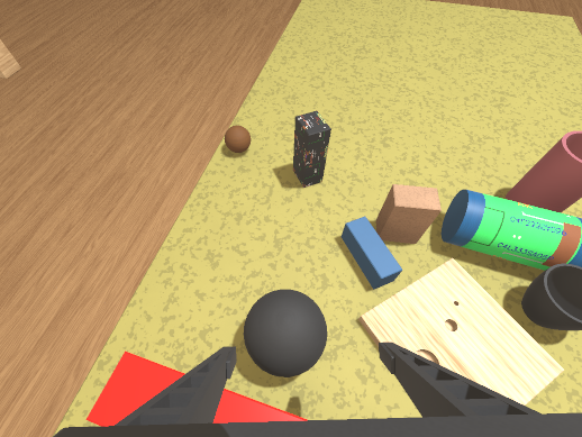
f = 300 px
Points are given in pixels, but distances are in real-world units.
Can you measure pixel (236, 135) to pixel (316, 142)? 0.113 m
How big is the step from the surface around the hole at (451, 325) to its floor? 0.007 m
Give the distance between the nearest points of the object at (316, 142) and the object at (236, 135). 0.064 m
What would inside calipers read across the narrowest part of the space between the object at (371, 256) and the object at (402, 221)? 0.011 m
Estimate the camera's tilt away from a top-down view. 35 deg
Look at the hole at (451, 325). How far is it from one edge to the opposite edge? 0.011 m
